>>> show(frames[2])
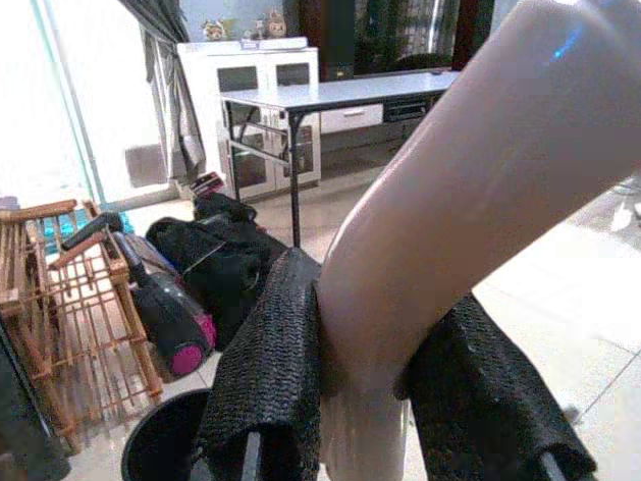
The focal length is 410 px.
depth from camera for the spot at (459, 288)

63 mm.

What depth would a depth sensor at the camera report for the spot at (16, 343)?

805 mm.

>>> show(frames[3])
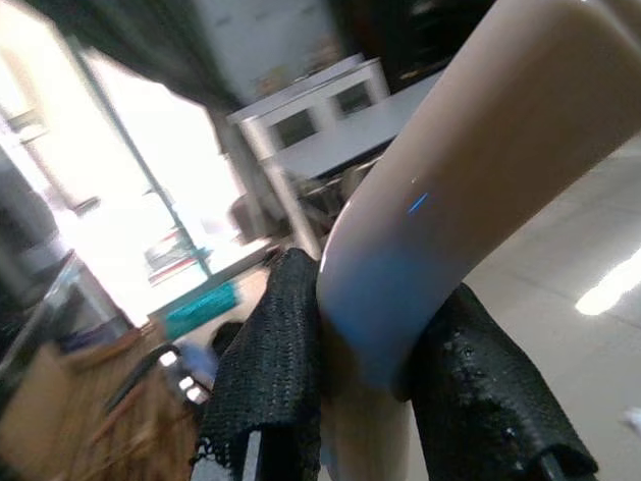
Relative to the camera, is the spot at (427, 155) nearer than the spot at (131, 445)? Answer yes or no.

Yes.

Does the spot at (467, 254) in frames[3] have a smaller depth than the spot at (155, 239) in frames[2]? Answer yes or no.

Yes.

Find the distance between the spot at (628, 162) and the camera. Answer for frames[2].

64 mm.

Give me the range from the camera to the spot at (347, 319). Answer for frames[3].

69 mm.

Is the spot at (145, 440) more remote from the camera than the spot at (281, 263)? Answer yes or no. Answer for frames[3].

Yes.

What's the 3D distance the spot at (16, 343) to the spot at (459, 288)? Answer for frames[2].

978 mm.

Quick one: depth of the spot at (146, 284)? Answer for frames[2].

1100 mm.

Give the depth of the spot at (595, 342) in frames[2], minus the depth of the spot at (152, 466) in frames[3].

378 mm.

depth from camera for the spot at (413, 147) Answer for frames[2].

63 mm.

